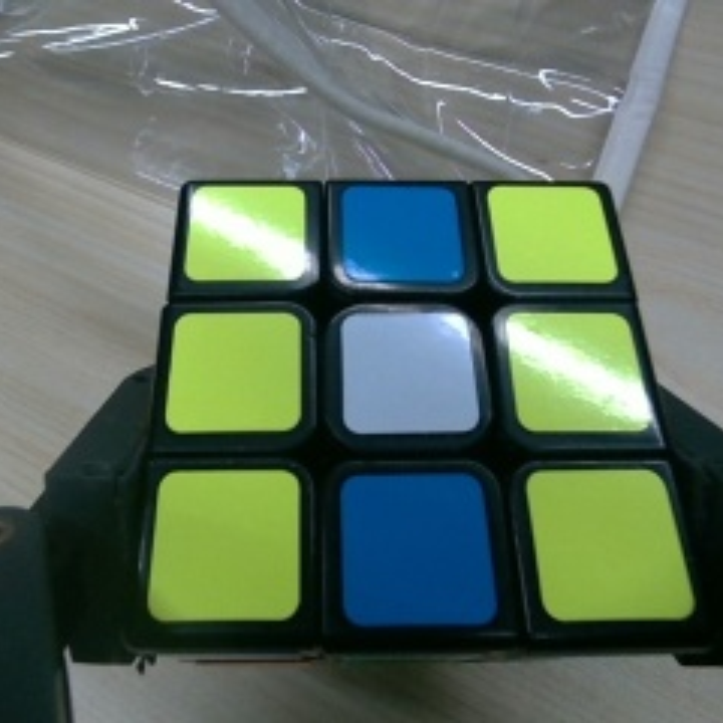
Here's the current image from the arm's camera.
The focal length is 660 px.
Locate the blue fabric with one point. not in the image
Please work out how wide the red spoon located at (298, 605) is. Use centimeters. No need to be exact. not visible
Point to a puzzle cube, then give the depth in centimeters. (405, 414), 6 centimetres
